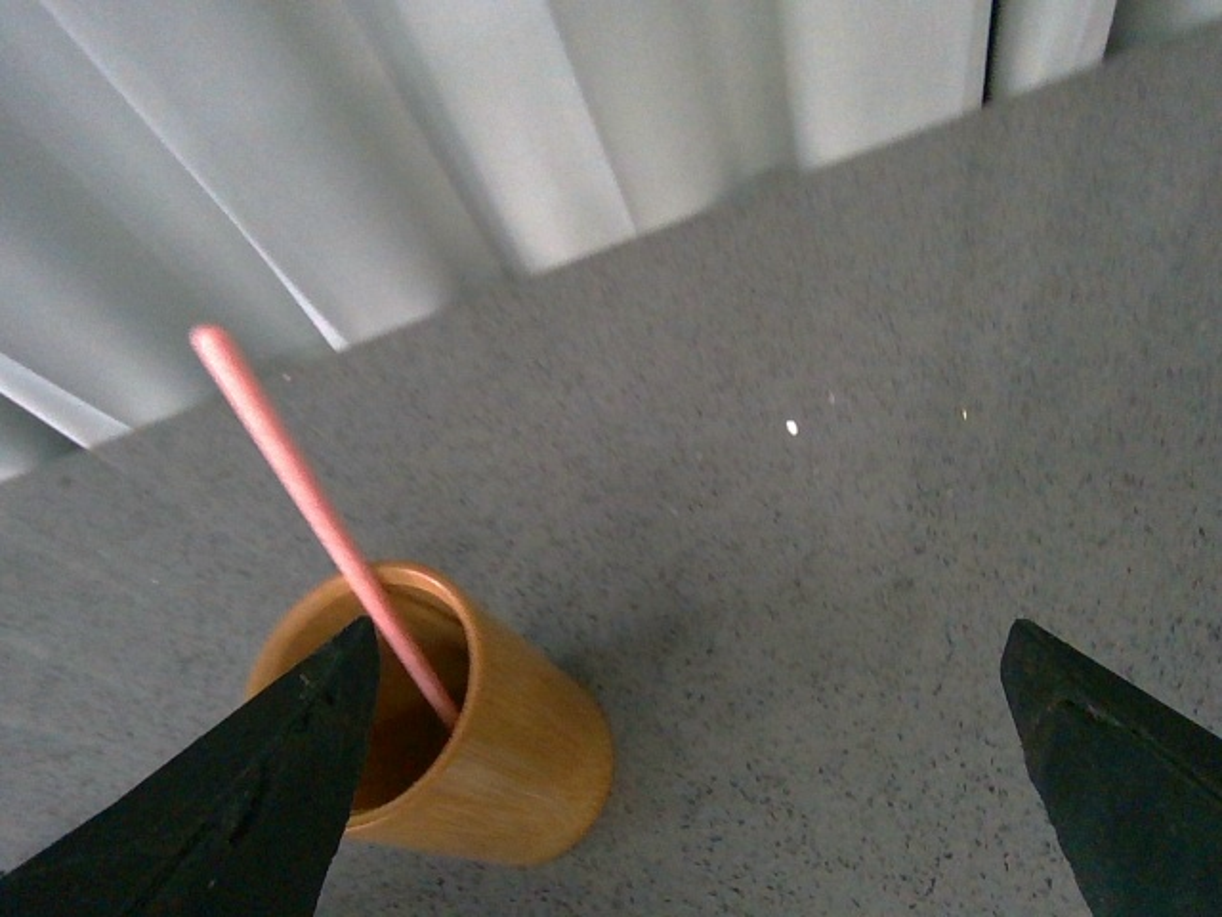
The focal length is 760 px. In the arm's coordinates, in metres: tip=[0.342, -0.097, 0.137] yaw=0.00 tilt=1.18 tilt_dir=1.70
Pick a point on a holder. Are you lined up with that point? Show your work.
Holder: at (501, 751)
Where the gripper would land if lowered straight down: (823, 890)
Error right in the picture ≈ -0.082 m
Error up in the picture ≈ 0.025 m
Picture right, in the arm's axes = (cos(yaw), sin(yaw)) = (cos(0.00), sin(0.00)) = (1.000, 0.000)
Picture up, in the arm's axes = (-sin(yaw), cos(yaw)) = (0.000, 1.000)
Move = error right * picture right + error up * picture up = -0.082 * (1.000, 0.000) + 0.025 * (0.000, 1.000) = (-0.082, 0.025) m
Target = tip + move = (0.342, -0.097) + (-0.082, 0.025) = (0.260, -0.072) m
Distance to move = sqrt((-0.082)^2 + 0.025^2) = 0.086 m
Lined up (within 0.02 m)? 0.086 >= 0.02, so no
